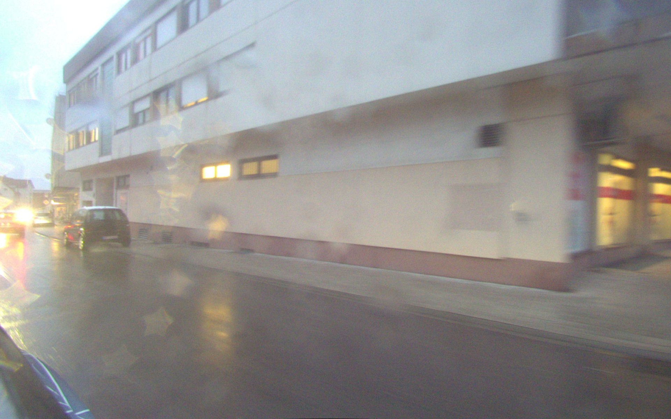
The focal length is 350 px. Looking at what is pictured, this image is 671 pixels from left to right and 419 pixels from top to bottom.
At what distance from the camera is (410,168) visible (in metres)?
7.83

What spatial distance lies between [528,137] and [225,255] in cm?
929

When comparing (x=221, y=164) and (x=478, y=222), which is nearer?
(x=478, y=222)

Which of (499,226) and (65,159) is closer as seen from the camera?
(499,226)

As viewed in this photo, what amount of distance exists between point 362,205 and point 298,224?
233cm

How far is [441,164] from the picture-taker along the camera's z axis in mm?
7357

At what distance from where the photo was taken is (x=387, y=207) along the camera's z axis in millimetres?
8182

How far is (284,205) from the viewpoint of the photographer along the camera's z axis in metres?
10.6

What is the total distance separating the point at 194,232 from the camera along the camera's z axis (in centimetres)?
1416

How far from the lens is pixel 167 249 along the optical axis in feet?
43.2

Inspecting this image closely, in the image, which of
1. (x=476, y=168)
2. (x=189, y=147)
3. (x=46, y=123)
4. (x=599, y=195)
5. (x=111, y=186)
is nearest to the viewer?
(x=476, y=168)

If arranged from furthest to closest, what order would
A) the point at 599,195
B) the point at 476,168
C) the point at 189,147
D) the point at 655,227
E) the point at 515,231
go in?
the point at 189,147 > the point at 655,227 > the point at 599,195 > the point at 476,168 > the point at 515,231

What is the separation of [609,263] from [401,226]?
16.5ft

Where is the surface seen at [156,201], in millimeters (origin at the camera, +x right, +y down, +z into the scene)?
(-8238, -285, 16558)

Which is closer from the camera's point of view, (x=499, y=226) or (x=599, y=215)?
(x=499, y=226)

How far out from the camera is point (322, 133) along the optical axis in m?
9.58

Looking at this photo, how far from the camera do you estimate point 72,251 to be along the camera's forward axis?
500 inches

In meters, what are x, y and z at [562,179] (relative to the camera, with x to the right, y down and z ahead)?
(3.94, -0.47, 5.93)

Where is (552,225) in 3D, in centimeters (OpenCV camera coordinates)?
(384, 28, 602)

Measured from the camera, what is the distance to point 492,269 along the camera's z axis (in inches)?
263

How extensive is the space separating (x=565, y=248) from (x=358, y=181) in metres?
4.53

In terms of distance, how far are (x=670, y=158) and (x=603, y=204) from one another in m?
6.91

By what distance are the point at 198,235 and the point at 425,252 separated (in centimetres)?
979
